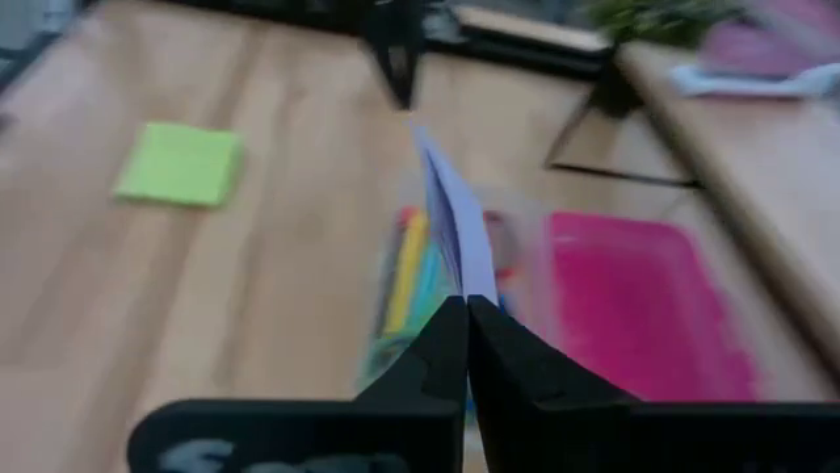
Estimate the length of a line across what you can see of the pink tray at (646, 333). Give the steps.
Physical size: about 12.7 cm
Edges: (559, 306), (723, 306)
Size in pixels = 723 - 559 = 164 px
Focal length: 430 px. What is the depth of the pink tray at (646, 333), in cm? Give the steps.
Depth = focal length * physical size / size in pixels = 430 * 12.7 / 164 = 33.3 cm
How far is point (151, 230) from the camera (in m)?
0.314
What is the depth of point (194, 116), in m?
0.402
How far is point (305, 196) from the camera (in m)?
0.371
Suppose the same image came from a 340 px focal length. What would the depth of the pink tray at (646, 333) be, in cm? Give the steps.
Depth = focal length * physical size / size in pixels = 340 * 12.7 / 164 = 26.3 cm
